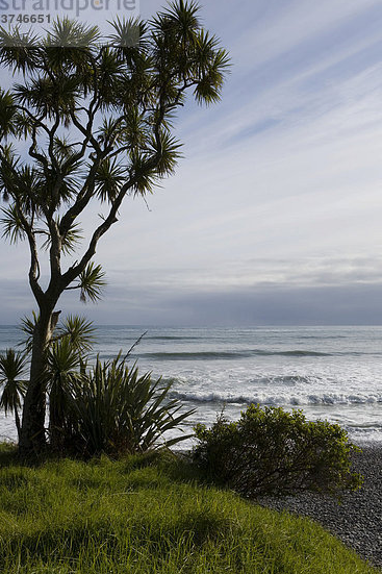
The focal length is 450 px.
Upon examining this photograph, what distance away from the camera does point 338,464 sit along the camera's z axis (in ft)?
15.0

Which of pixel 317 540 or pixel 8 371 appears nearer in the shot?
pixel 317 540

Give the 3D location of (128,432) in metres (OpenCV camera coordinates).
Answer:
(-0.79, 1.85, 5.78)

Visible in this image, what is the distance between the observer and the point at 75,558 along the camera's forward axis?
7.92 feet

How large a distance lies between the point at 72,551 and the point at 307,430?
276 centimetres

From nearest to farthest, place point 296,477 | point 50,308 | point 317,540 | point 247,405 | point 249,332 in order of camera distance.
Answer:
point 317,540 < point 296,477 < point 50,308 < point 247,405 < point 249,332

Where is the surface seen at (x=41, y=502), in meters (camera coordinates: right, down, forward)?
(-1.18, 1.70, 3.59)

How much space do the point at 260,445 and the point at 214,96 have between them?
221 inches

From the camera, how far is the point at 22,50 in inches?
270

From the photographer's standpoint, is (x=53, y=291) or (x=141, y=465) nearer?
(x=141, y=465)

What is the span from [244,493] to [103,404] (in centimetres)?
208

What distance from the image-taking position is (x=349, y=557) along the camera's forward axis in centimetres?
320

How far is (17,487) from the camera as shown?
4150mm

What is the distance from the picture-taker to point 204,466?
4.90 m

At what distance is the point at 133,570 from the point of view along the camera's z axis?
2.34 meters

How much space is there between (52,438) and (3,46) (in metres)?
5.83

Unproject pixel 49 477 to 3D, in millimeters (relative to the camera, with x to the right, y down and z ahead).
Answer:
(-1353, 1821, 4349)

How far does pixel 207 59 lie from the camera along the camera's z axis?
23.6 ft

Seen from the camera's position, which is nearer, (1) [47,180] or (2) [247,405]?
(1) [47,180]

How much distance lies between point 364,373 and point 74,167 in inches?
716

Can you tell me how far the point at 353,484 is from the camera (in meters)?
4.62

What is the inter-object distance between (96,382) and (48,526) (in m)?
3.01

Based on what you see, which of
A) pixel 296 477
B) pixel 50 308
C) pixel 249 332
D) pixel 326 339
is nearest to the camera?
pixel 296 477
